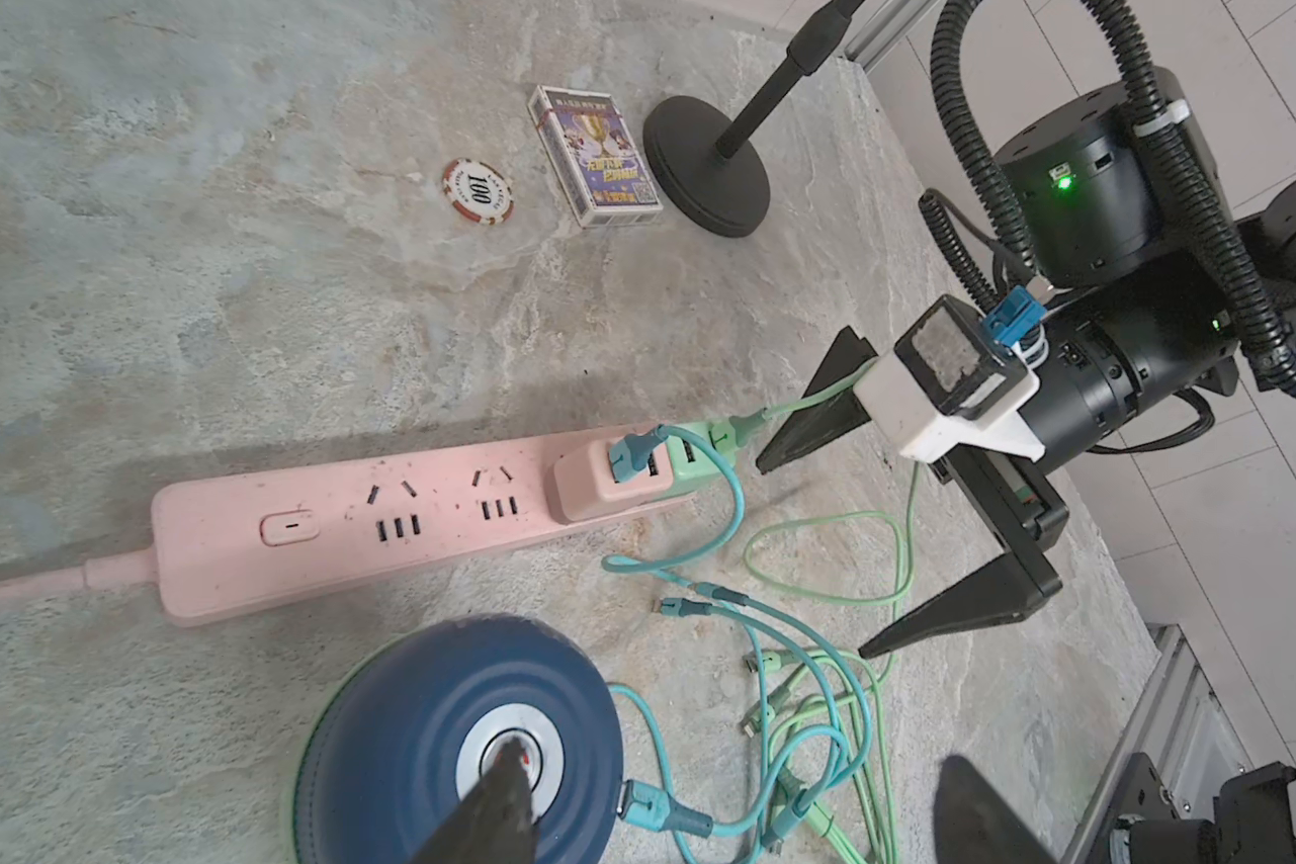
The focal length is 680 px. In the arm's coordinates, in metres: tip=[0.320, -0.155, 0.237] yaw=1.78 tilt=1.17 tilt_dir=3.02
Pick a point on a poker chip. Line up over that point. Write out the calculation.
Poker chip: pixel (477, 188)
Where the gripper would land: (361, 839)
Offset right in the image: about -0.024 m, ignoring height (the point only appears right of the landing spot because of the viewpoint)
Offset up in the image: about 0.294 m
Image right, in the arm's axes = (cos(yaw), sin(yaw)) = (cos(1.78), sin(1.78)) = (-0.208, 0.978)
Image up, in the arm's axes = (-sin(yaw), cos(yaw)) = (-0.978, -0.208)
Move = offset right * image right + offset up * image up = -0.024 * (-0.208, 0.978) + 0.294 * (-0.978, -0.208) = (-0.283, -0.085) m
New position = tip + move = (0.320, -0.155) + (-0.283, -0.085) = (0.037, -0.240) m
Length of the move = sqrt((-0.283)^2 + (-0.085)^2) = 0.295 m
Lined up before the move (within 0.02 m)? 0.295 >= 0.02, so no
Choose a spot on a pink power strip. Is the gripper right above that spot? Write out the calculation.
Pink power strip: pixel (274, 537)
Where the gripper would land: (361, 839)
Offset right in the image: about -0.059 m
Offset up in the image: about 0.083 m
Image right, in the arm's axes = (cos(yaw), sin(yaw)) = (cos(1.78), sin(1.78)) = (-0.208, 0.978)
Image up, in the arm's axes = (-sin(yaw), cos(yaw)) = (-0.978, -0.208)
Move = offset right * image right + offset up * image up = -0.059 * (-0.208, 0.978) + 0.083 * (-0.978, -0.208) = (-0.069, -0.075) m
New position = tip + move = (0.320, -0.155) + (-0.069, -0.075) = (0.251, -0.230) m
Length of the move = sqrt((-0.069)^2 + (-0.075)^2) = 0.102 m
Lined up (within 0.02 m)? 0.102 >= 0.02, so no
